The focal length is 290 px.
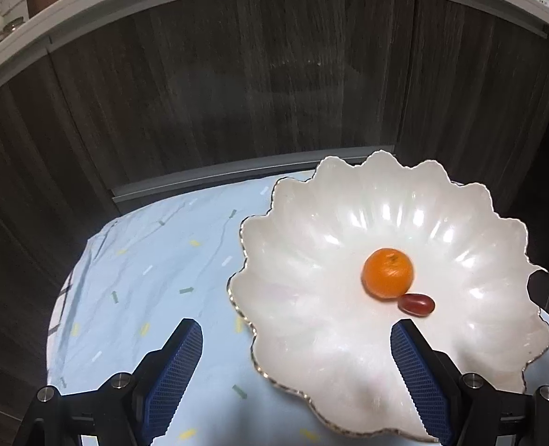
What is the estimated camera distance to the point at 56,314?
0.27 metres

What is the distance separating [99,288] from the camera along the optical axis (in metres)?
0.29

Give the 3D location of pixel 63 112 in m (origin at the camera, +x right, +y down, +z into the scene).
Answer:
(-0.372, -0.201, 0.381)

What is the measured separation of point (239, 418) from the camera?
19.3 centimetres

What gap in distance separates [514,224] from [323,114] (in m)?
0.35

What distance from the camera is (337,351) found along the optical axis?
0.22m

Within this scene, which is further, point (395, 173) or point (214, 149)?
point (214, 149)

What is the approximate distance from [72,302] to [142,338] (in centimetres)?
11.6

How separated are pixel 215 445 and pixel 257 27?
49.2 centimetres

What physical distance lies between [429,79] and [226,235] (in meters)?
0.43

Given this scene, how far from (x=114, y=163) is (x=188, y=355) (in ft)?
1.63

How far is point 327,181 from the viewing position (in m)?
0.30

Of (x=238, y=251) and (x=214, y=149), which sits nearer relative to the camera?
(x=238, y=251)

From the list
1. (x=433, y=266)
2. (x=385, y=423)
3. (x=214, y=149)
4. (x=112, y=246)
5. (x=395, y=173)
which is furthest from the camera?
(x=214, y=149)

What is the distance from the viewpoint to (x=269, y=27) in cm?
35.2

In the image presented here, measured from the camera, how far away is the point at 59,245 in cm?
59.7

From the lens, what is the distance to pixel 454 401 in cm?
5.7

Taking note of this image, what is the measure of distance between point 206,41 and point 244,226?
30.4cm

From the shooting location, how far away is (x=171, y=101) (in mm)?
418

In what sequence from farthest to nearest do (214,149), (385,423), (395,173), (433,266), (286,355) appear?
(214,149) → (395,173) → (433,266) → (286,355) → (385,423)

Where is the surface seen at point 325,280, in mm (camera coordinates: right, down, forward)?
(49, 55, 271)

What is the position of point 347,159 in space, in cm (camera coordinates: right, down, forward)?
(13.4, -11.9, 51.9)

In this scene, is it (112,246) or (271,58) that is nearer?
(112,246)
